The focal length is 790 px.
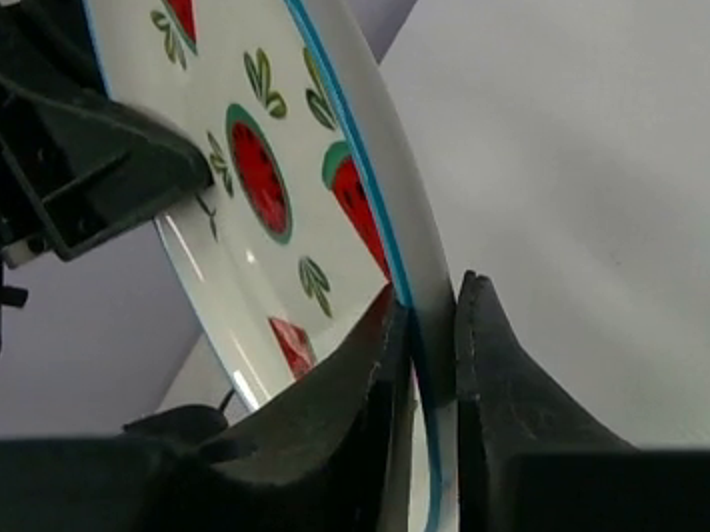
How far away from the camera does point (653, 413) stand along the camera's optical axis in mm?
407

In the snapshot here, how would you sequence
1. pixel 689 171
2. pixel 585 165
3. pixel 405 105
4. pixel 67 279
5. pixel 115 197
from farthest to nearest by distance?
pixel 67 279 → pixel 405 105 → pixel 585 165 → pixel 689 171 → pixel 115 197

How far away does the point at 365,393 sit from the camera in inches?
3.72

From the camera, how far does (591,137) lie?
488 mm

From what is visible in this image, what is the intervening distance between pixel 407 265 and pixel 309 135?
0.229 feet

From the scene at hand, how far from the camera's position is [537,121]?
533mm

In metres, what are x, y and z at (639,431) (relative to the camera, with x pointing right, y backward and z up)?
(0.028, -0.077, -0.016)

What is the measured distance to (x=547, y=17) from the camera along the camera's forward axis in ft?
1.810

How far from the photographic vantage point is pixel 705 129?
0.417 metres

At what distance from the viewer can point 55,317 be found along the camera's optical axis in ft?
2.656

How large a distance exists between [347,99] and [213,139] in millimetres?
134

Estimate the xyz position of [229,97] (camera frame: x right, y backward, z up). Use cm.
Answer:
(-3.6, -23.1, 4.9)

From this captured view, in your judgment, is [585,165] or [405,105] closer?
[585,165]

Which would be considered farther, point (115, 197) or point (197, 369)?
point (197, 369)

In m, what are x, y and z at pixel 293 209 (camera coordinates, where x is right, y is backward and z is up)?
(-0.017, -0.223, 0.016)

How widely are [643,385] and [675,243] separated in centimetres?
7.9

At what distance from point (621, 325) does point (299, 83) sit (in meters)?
0.309

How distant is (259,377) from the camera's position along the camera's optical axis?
0.281 m

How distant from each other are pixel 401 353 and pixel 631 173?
378 millimetres

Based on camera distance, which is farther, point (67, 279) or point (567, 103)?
point (67, 279)

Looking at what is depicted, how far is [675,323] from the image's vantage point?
407 millimetres

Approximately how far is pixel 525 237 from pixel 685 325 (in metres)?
0.136

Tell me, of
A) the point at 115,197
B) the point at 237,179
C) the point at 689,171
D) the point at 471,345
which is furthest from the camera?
the point at 689,171
